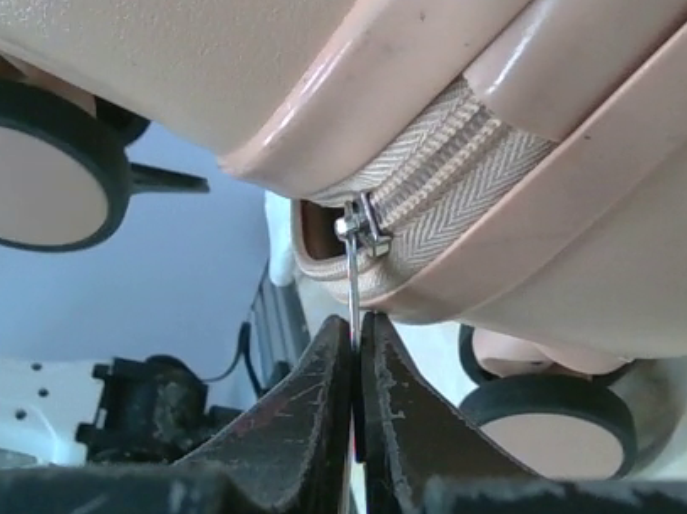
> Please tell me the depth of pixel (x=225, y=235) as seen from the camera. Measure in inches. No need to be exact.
33 in
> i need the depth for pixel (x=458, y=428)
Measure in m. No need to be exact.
0.09 m
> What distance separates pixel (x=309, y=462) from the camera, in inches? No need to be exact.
3 in
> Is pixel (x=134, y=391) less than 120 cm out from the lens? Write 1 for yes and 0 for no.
1
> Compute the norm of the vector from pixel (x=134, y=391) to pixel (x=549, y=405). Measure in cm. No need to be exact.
39 cm
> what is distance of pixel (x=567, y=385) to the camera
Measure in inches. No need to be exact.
8 in
